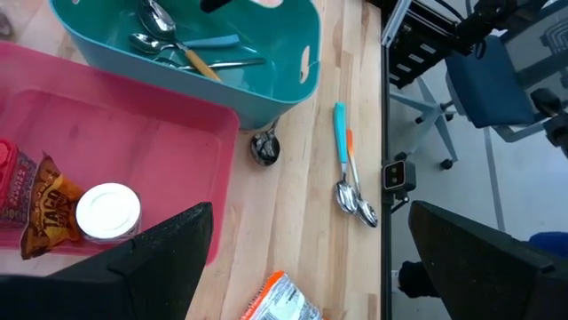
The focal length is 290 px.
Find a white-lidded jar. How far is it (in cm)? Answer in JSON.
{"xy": [109, 212], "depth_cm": 22.2}
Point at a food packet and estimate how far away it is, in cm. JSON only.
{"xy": [51, 228], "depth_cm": 22.8}
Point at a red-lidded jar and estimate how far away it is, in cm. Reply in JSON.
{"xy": [19, 168], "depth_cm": 24.7}
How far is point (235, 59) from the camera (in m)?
0.448
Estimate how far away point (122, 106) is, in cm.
35.1
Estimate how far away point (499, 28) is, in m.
0.666
